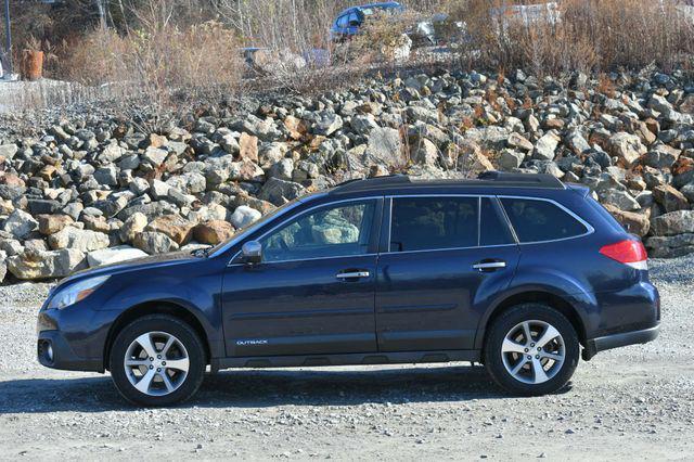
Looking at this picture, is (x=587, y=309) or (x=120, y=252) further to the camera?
(x=120, y=252)

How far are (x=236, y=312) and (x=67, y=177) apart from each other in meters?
10.9

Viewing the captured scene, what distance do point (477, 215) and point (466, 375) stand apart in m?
1.55

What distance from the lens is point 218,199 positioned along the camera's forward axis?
17.5 meters

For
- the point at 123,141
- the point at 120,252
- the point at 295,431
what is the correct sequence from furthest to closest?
the point at 123,141, the point at 120,252, the point at 295,431

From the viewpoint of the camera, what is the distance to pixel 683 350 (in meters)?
10.0

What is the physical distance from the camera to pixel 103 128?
66.5 ft

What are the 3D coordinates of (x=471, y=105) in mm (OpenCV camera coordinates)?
(2498, -2520, 21875)

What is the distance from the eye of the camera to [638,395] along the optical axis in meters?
8.13

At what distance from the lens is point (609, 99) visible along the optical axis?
2255 cm

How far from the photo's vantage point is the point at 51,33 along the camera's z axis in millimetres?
48375

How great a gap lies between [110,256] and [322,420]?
8.31 metres

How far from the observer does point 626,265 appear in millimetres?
8211

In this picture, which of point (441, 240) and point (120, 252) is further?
point (120, 252)

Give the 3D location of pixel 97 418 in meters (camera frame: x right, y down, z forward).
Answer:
(-1.80, 1.35, 7.83)

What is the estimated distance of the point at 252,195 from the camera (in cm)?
1797

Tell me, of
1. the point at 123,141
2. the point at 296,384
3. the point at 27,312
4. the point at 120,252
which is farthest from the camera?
the point at 123,141

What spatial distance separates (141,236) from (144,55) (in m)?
8.09

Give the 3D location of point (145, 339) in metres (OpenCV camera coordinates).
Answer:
(-1.50, 0.81, 8.09)

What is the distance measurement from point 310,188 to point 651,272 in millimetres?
5747

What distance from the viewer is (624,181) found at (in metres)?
18.7

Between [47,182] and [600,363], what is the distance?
11423 mm
